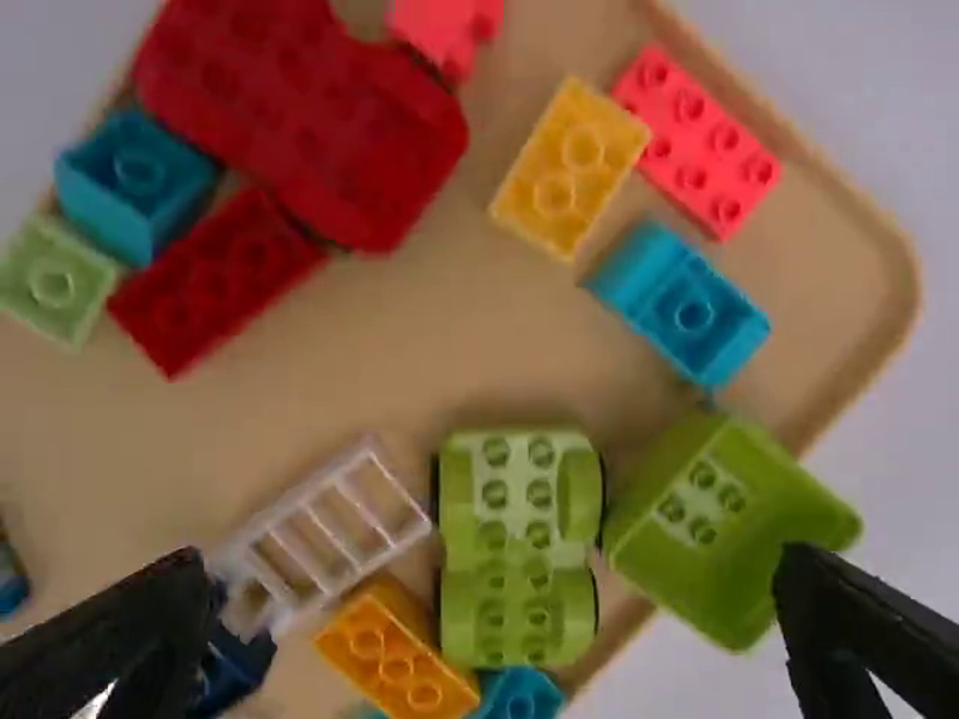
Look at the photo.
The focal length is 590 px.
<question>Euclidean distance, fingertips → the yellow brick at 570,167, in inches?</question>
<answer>About 5.3 in.</answer>
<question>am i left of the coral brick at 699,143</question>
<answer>yes</answer>
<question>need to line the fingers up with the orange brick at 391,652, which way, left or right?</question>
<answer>Confirmed: left.</answer>
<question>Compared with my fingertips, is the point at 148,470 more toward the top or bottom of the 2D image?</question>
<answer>The point at 148,470 is closer to the top edge than the fingertips.</answer>
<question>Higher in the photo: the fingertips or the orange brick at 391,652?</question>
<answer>The fingertips are higher in the photo.</answer>
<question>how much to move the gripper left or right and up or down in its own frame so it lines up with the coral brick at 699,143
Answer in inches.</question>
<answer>The sideways and vertical offset from the gripper's axis to the coral brick at 699,143 is 2.8 in right and 2.1 in up.</answer>
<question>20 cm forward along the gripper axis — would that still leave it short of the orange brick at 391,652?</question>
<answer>no</answer>
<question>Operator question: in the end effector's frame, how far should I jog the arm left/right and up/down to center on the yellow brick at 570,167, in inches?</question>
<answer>The gripper should go 1.0 in right and 1.9 in up.</answer>
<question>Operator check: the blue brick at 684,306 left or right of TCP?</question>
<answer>Hmm, right.</answer>
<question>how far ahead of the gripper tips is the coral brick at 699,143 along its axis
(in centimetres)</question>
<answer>About 14.2 cm along the axis.</answer>
